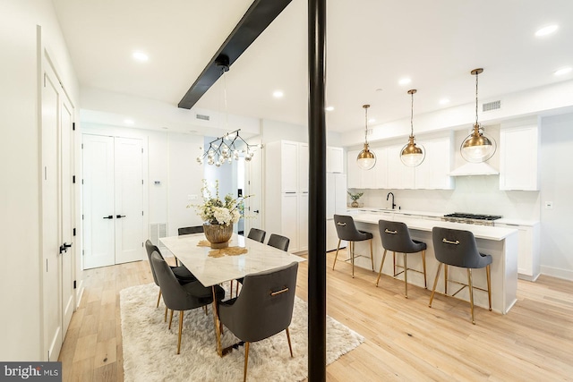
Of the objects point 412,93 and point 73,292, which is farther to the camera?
point 412,93

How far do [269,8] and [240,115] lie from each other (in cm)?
333

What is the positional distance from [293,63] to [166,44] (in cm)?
139

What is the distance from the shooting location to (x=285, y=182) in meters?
4.95

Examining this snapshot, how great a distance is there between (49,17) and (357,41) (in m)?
2.64

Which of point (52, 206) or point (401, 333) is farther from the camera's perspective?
point (401, 333)

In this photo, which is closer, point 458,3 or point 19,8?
point 19,8

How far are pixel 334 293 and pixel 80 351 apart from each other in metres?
2.79

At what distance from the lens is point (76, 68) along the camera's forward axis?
9.92 ft

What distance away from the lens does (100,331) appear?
250cm

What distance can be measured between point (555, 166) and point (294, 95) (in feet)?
14.5

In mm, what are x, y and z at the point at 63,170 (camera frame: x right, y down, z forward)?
(-2213, -204, 2389)

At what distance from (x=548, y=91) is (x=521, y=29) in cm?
211

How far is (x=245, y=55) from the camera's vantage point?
274cm

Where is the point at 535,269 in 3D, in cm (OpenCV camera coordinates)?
(402, 127, 388)

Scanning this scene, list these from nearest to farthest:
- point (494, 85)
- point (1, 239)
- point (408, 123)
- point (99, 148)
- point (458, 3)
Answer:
point (1, 239) < point (458, 3) < point (494, 85) < point (99, 148) < point (408, 123)

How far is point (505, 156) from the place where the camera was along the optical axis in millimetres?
4160

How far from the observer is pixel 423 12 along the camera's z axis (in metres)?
2.04

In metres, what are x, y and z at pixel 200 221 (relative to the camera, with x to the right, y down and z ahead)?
(-1.93, 0.68, 5.39)

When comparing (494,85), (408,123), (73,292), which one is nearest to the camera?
(73,292)

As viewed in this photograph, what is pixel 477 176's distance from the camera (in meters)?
4.77

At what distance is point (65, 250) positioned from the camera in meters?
2.35

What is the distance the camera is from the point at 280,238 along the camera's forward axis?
9.96 ft
